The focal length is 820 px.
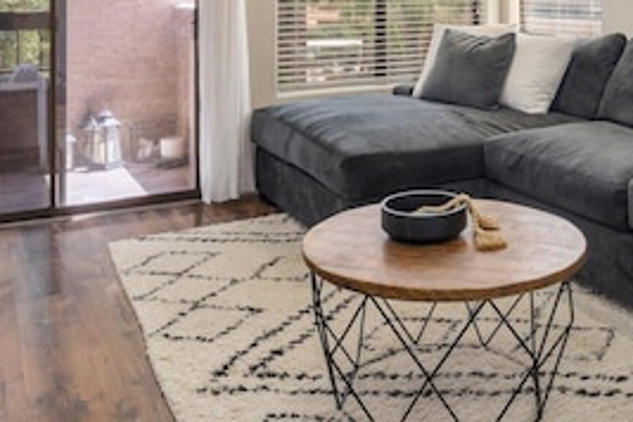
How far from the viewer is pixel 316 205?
3.98 meters

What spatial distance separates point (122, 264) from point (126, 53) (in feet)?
4.65

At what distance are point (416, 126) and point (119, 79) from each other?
180 centimetres

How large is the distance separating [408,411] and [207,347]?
823 millimetres

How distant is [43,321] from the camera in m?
3.26

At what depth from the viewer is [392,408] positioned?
2389 millimetres

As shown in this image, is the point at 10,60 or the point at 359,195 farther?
the point at 10,60

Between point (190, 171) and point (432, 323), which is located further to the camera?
point (190, 171)

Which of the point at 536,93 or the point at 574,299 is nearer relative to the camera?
the point at 574,299

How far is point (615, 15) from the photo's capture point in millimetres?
4386

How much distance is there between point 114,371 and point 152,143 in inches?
90.0

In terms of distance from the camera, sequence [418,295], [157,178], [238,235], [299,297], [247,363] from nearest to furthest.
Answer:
[418,295], [247,363], [299,297], [238,235], [157,178]

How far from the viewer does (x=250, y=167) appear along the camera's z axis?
16.0 feet

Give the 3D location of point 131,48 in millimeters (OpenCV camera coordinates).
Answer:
(-1012, -914, 4680)

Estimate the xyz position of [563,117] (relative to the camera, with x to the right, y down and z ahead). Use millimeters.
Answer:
(1275, -478, 4098)

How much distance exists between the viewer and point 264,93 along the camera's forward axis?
16.1ft

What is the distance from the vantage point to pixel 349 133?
12.5 feet

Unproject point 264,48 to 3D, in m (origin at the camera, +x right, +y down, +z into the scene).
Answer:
(-0.30, -0.96, 4.84)

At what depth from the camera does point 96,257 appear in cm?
396

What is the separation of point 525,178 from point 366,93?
1.90 metres

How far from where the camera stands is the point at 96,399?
263cm

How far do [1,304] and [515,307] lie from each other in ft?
6.45

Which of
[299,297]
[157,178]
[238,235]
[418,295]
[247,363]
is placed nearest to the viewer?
[418,295]
